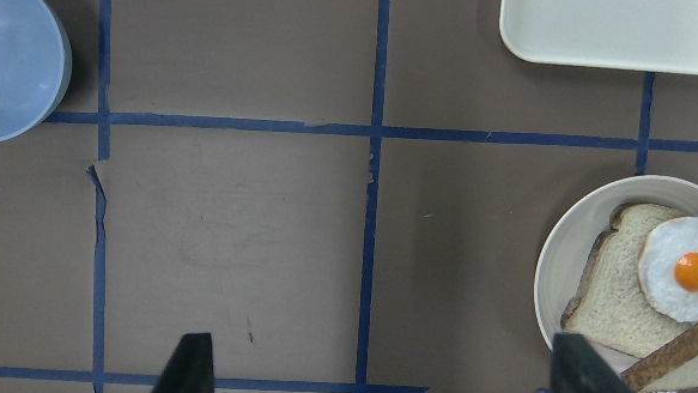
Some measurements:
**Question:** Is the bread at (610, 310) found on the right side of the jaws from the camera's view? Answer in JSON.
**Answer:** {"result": true}

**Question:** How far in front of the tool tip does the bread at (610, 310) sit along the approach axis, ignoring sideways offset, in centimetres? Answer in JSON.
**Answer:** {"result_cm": 31.5}

